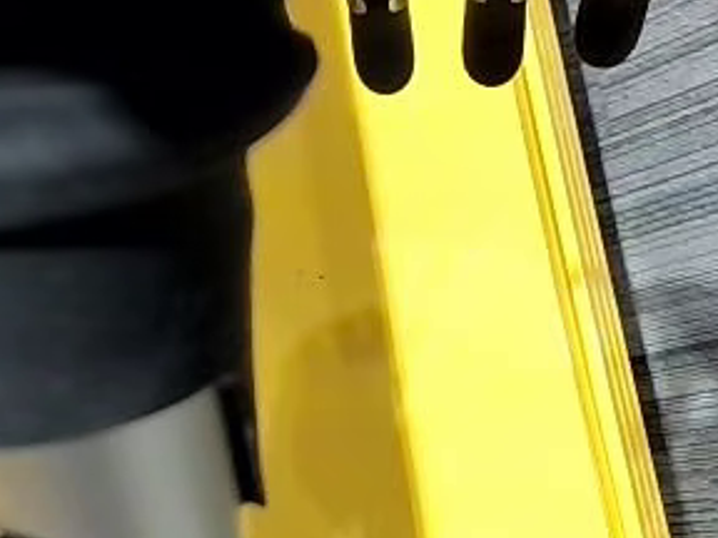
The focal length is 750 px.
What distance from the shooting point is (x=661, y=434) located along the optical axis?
0.623 metres

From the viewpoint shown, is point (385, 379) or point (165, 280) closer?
point (165, 280)

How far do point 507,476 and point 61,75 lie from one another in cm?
46.2

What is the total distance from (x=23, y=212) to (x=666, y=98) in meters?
0.653

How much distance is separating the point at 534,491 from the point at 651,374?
22.2 cm

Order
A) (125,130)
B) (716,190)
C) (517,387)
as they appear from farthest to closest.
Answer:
1. (716,190)
2. (517,387)
3. (125,130)

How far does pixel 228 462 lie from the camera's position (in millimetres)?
75

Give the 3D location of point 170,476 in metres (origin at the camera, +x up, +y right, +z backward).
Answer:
(-0.018, -0.016, -0.070)

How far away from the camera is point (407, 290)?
0.521 metres

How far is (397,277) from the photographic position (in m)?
0.526

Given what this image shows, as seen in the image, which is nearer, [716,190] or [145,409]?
[145,409]

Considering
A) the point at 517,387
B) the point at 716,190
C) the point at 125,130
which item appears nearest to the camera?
the point at 125,130

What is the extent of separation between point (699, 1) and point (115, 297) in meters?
0.661

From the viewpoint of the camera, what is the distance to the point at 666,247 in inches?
24.60

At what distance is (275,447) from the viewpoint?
0.585 metres

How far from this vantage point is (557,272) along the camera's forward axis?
46.6cm

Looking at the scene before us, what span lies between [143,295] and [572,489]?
438 millimetres

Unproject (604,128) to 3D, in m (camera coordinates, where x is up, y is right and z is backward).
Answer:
(0.128, 0.225, -0.660)

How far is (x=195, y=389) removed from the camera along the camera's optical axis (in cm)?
6.7

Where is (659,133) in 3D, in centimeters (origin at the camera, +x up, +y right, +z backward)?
(11.8, 26.3, -62.7)

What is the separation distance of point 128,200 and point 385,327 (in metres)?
0.476

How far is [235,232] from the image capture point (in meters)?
0.066
